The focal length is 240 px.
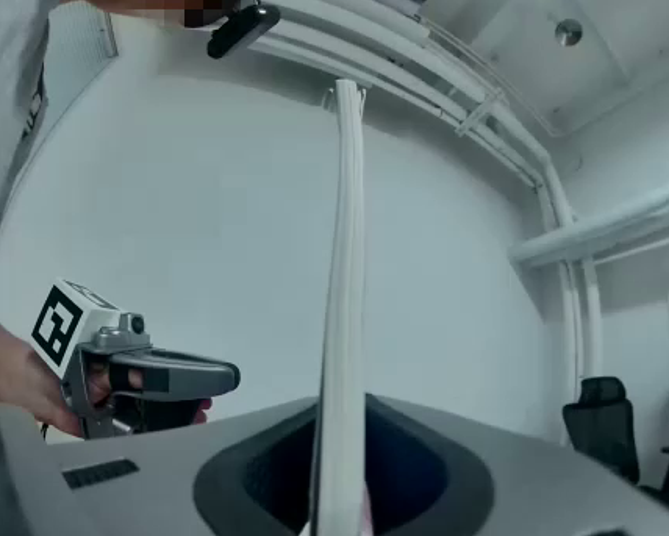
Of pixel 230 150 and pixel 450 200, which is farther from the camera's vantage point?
pixel 450 200

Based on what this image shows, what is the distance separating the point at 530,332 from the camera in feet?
4.472

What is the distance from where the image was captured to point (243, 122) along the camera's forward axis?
1.001 m

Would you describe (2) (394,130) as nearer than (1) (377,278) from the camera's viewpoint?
No

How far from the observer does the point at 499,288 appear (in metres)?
1.322

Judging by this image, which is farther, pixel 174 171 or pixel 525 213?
pixel 525 213

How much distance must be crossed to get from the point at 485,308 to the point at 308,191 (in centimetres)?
118.9

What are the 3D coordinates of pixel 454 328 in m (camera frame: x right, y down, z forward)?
(0.631, 0.319, 1.128)

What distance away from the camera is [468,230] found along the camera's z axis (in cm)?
132.4

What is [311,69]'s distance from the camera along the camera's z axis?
122.6cm

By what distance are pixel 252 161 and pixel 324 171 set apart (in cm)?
33.0

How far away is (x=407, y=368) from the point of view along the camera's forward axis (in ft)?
3.265

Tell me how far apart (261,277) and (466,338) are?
109.3cm

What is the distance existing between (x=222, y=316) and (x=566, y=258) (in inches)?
78.08

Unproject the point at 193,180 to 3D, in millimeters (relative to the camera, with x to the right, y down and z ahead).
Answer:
(-576, -360, 863)

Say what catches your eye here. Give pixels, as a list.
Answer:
- notebook (344, 278)

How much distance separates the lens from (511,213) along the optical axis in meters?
1.560

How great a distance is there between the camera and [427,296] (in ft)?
3.652
